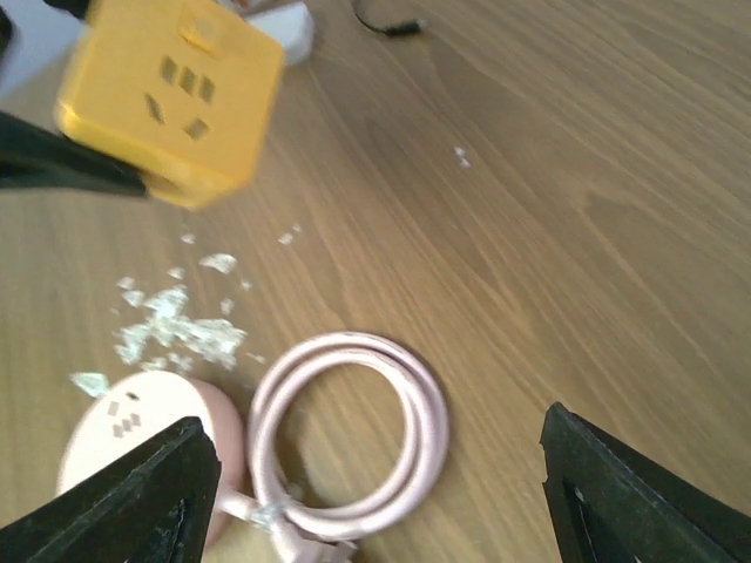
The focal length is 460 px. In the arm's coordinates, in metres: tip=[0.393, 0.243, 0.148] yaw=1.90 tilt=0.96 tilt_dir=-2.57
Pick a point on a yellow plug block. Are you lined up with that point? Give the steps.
Yellow plug block: pixel (170, 81)
Going straight down, the gripper lands at: (473, 478)
Offset right in the picture ≈ -0.065 m
Offset up in the picture ≈ 0.111 m
Picture right, in the arm's axes = (cos(yaw), sin(yaw)) = (cos(1.90), sin(1.90)) = (-0.323, 0.946)
Picture up, in the arm's axes = (-sin(yaw), cos(yaw)) = (-0.946, -0.323)
Move = offset right * picture right + offset up * picture up = -0.065 * (-0.323, 0.946) + 0.111 * (-0.946, -0.323) = (-0.084, -0.097) m
Target = tip + move = (0.393, 0.243) + (-0.084, -0.097) = (0.309, 0.146) m
Length of the move = sqrt((-0.084)^2 + (-0.097)^2) = 0.128 m
Lined up (within 0.02 m)? 0.128 >= 0.02, so no
